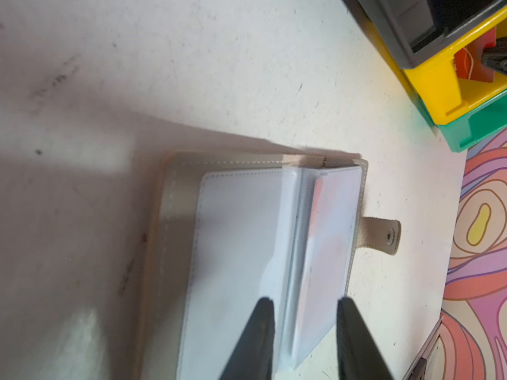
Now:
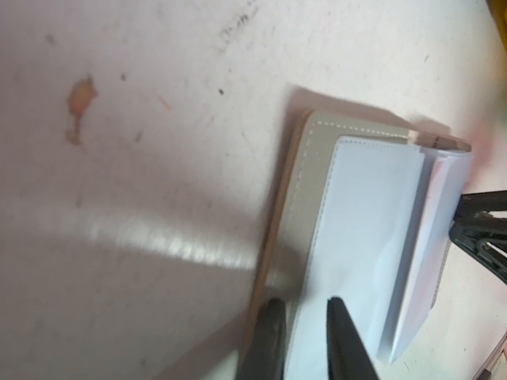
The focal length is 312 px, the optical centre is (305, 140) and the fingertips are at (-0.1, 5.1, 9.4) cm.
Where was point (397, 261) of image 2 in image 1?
[286, 277]
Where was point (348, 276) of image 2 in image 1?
[229, 305]
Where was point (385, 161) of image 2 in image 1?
[259, 188]
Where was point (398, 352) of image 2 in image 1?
[298, 361]
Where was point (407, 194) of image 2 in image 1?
[288, 213]
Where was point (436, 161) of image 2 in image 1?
[317, 179]
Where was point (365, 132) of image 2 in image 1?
[234, 164]
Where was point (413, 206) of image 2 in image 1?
[296, 223]
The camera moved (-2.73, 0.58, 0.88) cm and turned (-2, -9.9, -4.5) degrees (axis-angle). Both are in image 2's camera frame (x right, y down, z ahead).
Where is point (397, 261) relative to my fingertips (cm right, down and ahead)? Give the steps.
Same point in image 1: (286, 277)
Lens distortion: small
With the camera's turn undone = (286, 277) rotated by (2, 9.9, 4.5) degrees = (330, 265)
Shift in x = 330 − 397 = -67 px
Pixels from centre = 330 − 305 = 25 px
Depth = (focal length × move right − pixels from centre × move ahead) ÷ shift = (312 × (-2.73) − 25 × 0.88) ÷ (-67) = (-851.76 − 22) ÷ (-67) = -873.76 ÷ (-67) = 13.0 cm
Right of the camera ≈ 3.8 cm
Down from the camera ≈ 4.7 cm
From the fingertips = (right, down, depth) − fingertips = (3.8, 4.7, 13.0) − (-0.1, 5.1, 9.4) = (3.9, -0.4, 3.6) cm
Between the fingers? no
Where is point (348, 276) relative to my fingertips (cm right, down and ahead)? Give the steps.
Same point in image 1: (229, 305)
Lens distortion: small
With the camera's turn undone = (229, 305) rotated by (2, 9.9, 4.5) degrees = (273, 283)
Shift in x = 273 − 348 = -75 px
Pixels from centre = 273 − 305 = -32 px
Depth = (focal length × move right − pixels from centre × move ahead) ÷ shift = (312 × (-2.73) − (-32) × 0.88) ÷ (-75) = (-851.76 − (-28.16)) ÷ (-75) = -823.6 ÷ (-75) = 11.0 cm
Right of the camera ≈ 1.5 cm
Down from the camera ≈ 4.5 cm
From the fingertips = (right, down, depth) − fingertips = (1.5, 4.5, 11.0) − (-0.1, 5.1, 9.4) = (1.6, -0.6, 1.6) cm
Between the fingers? no
